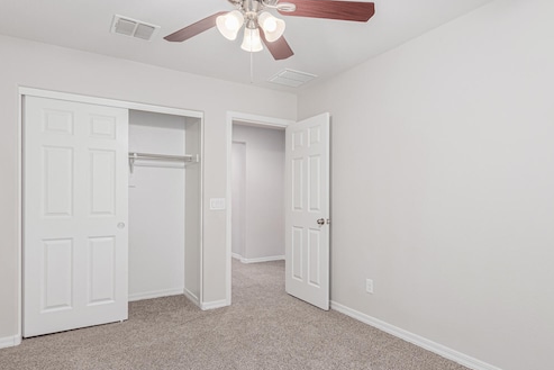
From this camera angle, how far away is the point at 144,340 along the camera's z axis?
302cm

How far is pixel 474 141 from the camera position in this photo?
247cm

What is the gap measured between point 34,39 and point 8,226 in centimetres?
155

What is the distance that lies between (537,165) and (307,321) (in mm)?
2332

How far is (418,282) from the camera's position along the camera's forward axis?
2.83 metres

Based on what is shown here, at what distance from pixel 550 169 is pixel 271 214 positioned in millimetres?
4919

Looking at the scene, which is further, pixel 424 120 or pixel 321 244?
pixel 321 244

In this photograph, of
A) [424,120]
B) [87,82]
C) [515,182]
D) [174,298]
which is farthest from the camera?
[174,298]

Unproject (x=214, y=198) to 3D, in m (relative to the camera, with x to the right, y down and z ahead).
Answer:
(-0.68, 0.15, 3.94)

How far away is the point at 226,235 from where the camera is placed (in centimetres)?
399

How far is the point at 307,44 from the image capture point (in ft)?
10.2

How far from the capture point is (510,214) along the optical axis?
7.31 feet

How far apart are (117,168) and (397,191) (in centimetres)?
263

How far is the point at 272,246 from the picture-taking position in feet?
21.7

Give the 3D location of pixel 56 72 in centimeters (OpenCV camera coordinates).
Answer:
(-189, -96, 326)

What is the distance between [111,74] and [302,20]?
1.91m

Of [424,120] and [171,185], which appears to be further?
[171,185]

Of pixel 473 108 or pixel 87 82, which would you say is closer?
pixel 473 108

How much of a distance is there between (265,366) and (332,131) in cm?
244

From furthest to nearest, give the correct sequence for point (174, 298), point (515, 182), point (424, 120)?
point (174, 298) > point (424, 120) > point (515, 182)

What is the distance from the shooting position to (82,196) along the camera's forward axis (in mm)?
3378

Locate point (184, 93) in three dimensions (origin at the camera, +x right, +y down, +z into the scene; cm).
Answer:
(-95, -94, 383)

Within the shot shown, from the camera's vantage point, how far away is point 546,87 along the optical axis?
209 centimetres
